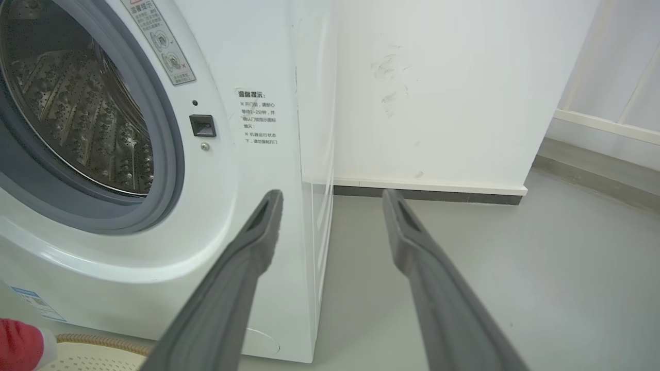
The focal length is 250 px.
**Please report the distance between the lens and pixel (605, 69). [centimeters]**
106.2 cm

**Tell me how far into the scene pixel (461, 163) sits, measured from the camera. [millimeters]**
876 mm

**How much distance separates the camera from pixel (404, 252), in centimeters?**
8.7 cm

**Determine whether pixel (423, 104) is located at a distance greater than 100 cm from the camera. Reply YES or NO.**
NO

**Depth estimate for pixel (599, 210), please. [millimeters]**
906 mm

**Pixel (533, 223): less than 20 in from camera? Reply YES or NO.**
NO

